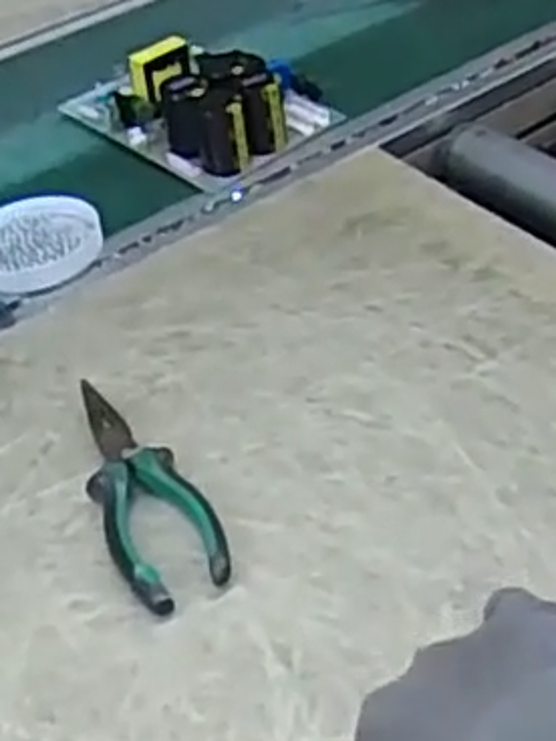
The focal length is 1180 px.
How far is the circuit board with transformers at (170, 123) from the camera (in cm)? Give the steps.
Edge pixels: (59, 106), (343, 119)
Physical span across the line of sight ≈ 21.4 cm
Span in pixels = √((343 - 59)² + (119 - 106)²) = 284 px
Distance = focal length × physical span / span in pixels = 1180 × 21.4 / 284 = 88.9 cm
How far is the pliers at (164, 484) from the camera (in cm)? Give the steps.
Edge pixels: (82, 380), (225, 585)
Physical span across the line of sight ≈ 12.6 cm
Span in pixels = √((225 - 82)² + (585 - 380)²) = 250 px
Distance = focal length × physical span / span in pixels = 1180 × 12.6 / 250 = 59.5 cm
